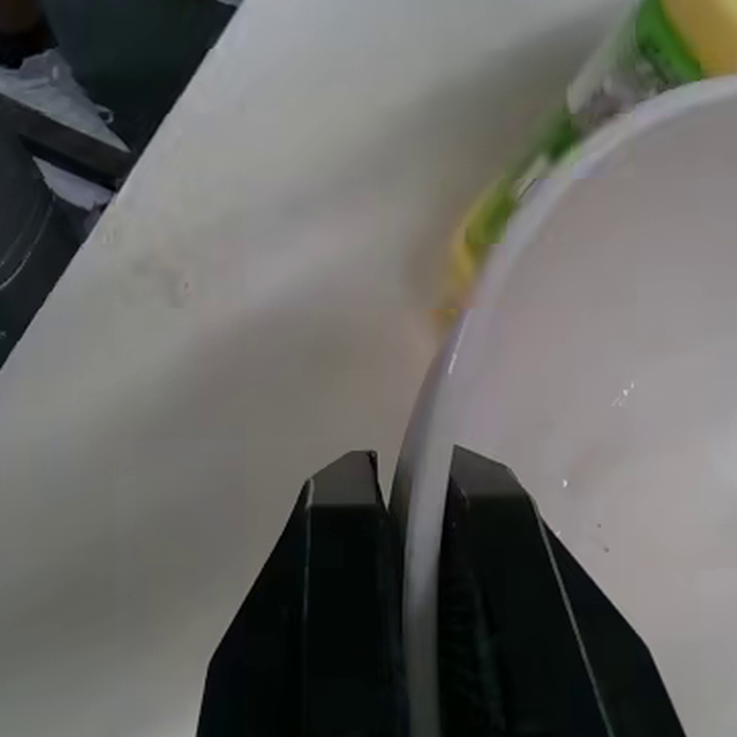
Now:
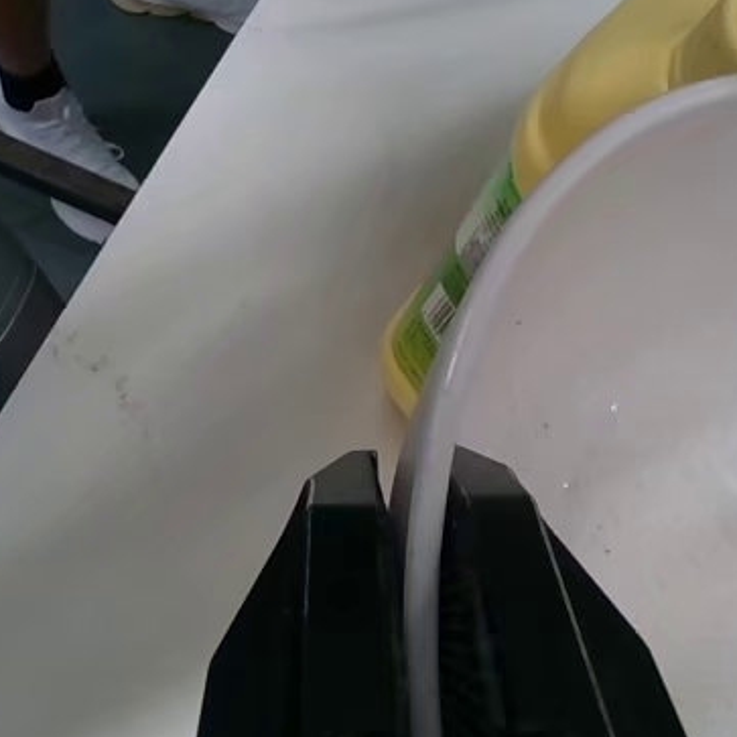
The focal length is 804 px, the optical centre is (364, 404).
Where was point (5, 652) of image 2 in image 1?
[57, 561]
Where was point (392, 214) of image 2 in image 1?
[449, 142]
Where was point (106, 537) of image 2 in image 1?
[163, 447]
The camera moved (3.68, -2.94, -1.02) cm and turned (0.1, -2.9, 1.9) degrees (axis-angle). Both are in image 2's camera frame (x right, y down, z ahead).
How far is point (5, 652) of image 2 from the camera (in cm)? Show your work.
Same point in image 1: (57, 561)
Lens distortion: small
With the camera's turn undone = (57, 561) rotated by (-0.1, 2.9, -1.9) degrees = (108, 569)
Shift in x = 108 - 5 = 103 px
Pixels from centre = 108 - 364 = -256 px
Depth = (focal length * move right - pixels from centre * move ahead) / shift = (804 * 3.68 - (-256) * (-1.02)) / 103 = (2958.72 - 261.12) / 103 = 2697.6 / 103 = 26.2 cm
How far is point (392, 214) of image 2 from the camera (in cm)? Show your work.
Same point in image 1: (449, 142)
Lens distortion: small
With the camera's turn undone = (449, 142) rotated by (-0.1, 2.9, -1.9) degrees = (482, 139)
Shift in x = 482 - 392 = 90 px
Pixels from centre = 482 - 364 = 118 px
Depth = (focal length * move right - pixels from centre * move ahead) / shift = (804 * 3.68 - 118 * (-1.02)) / 90 = (2958.72 - (-120.36)) / 90 = 3079.08 / 90 = 34.2 cm
